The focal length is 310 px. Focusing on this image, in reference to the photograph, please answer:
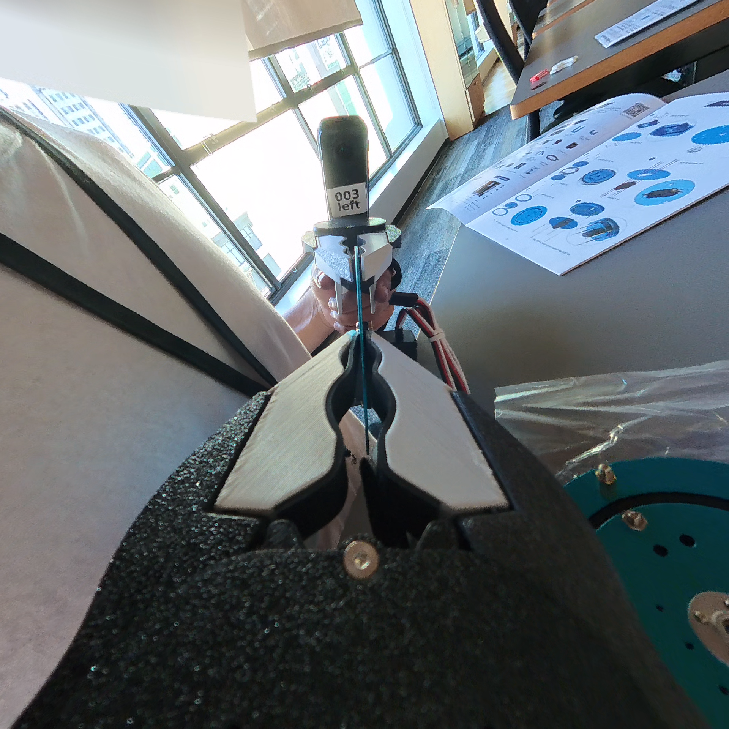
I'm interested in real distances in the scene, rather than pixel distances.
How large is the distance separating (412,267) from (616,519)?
2203 mm

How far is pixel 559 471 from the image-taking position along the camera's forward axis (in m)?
0.17

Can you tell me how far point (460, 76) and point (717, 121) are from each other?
4734 millimetres

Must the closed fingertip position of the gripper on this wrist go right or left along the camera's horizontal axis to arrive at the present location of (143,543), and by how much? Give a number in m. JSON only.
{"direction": "left", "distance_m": 0.041}

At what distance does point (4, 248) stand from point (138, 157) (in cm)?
200.0

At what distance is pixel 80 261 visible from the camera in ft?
0.61

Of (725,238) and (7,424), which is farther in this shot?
(725,238)

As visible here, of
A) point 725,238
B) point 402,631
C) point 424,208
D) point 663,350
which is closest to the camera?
point 402,631

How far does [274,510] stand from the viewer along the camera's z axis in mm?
63

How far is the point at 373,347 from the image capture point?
11.8 centimetres

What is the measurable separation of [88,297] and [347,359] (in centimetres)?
16.9

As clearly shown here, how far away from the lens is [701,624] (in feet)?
0.33

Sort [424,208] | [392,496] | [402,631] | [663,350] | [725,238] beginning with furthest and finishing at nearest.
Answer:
[424,208] → [725,238] → [663,350] → [392,496] → [402,631]

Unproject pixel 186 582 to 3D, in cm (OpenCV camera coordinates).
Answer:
(-3.0, 3.7, 5.1)

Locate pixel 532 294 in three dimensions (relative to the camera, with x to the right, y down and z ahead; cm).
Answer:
(15.6, -6.5, 28.4)

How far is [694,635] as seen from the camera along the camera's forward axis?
100 mm

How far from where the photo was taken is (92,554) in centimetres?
13.0

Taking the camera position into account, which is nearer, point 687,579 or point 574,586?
point 574,586

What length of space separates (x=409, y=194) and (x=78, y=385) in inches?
143.37

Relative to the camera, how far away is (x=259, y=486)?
0.07m

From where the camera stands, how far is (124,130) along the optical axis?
152.8cm

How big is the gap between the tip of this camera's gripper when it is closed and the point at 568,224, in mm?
309

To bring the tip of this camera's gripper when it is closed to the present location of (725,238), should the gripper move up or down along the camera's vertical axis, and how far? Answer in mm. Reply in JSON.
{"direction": "up", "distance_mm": 77}

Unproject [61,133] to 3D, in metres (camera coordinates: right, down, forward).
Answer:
(-0.220, -0.168, 0.222)

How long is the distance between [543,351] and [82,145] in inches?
14.89

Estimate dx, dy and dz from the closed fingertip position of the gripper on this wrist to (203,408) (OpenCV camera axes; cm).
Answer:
(-11.2, 4.6, 6.3)

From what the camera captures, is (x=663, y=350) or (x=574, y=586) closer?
(x=574, y=586)
